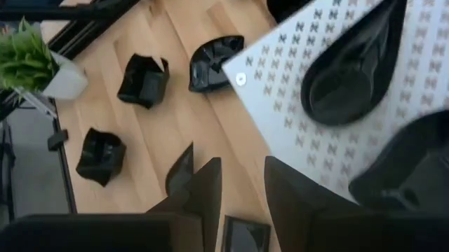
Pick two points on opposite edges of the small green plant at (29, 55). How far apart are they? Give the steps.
Actual size ≈ 11.3 cm
Edge pixels: (29, 24), (29, 91)
Apparent size = 91 − 24 = 67 px
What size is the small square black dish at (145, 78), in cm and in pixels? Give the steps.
Actual size ≈ 8.3 cm
Edge pixels: (138, 104), (151, 57)
Apparent size = √((151 − 138)² + (104 − 57)²) = 49 px
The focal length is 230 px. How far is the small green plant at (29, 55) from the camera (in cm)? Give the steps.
Distance = focal length × actual size ÷ apparent size = 230 × 11.3 ÷ 67 = 38.8 cm
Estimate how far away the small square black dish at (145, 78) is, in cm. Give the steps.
Distance = focal length × actual size ÷ apparent size = 230 × 8.3 ÷ 49 = 39.0 cm
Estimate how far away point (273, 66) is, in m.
0.182
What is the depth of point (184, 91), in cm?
37.7
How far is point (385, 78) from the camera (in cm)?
14.4
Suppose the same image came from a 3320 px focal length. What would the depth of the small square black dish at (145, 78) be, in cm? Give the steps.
Distance = focal length × actual size ÷ apparent size = 3320 × 8.3 ÷ 49 = 562.4 cm
